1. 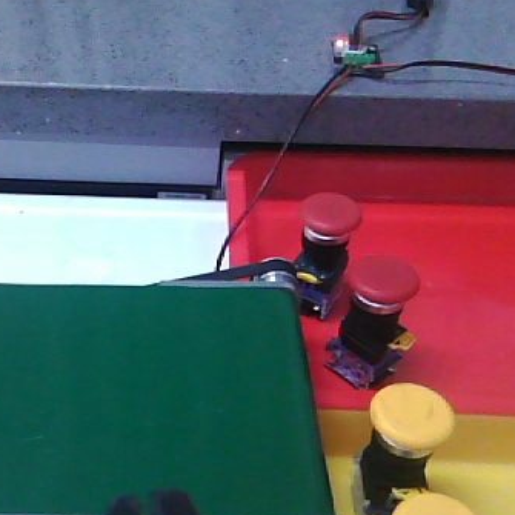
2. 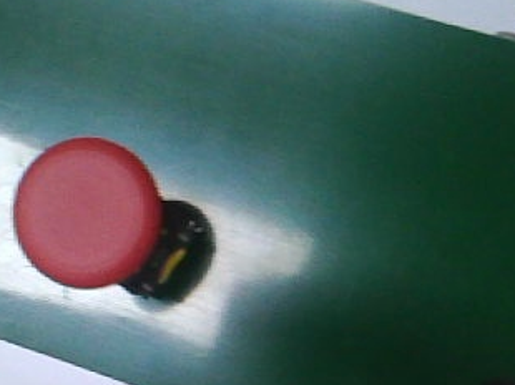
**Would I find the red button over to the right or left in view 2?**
left

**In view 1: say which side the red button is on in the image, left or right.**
right

